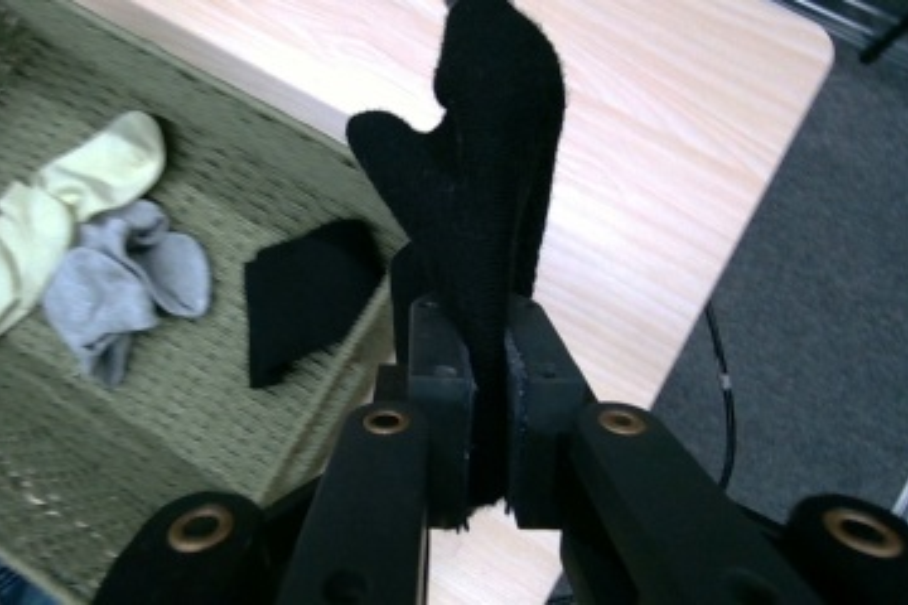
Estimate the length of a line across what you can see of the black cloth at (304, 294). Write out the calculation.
Real size ≈ 7.5 cm
Opposite edges: (284, 244), (326, 347)
Apparent size = sqrt((326 - 284)^2 + (347 - 244)^2) = 111 px
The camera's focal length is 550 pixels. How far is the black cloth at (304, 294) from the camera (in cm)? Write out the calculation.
Depth = focal length * real size / apparent size = 550 * 7.5 / 111 = 37.2 cm
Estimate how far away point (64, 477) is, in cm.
35.2
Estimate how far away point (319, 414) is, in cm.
26.6
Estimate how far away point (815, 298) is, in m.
0.969
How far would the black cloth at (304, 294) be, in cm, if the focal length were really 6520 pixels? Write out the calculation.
Depth = focal length * real size / apparent size = 6520 * 7.5 / 111 = 440.5 cm
